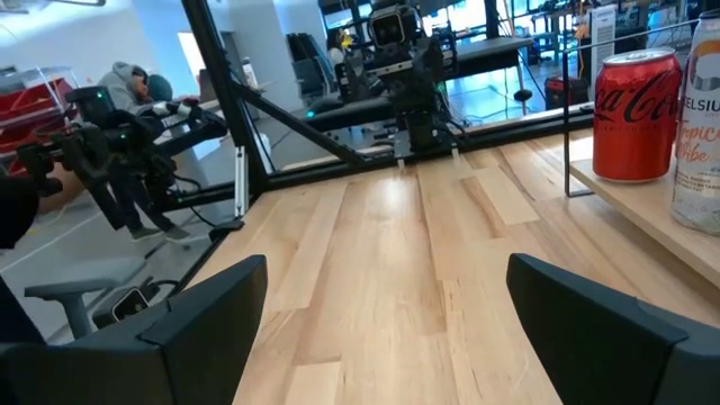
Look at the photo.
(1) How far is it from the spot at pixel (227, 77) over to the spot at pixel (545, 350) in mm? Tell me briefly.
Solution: roughly 733 millimetres
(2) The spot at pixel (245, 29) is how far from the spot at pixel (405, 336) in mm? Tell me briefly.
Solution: About 5233 millimetres.
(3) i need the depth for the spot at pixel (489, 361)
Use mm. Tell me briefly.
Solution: Estimated at 275 millimetres.
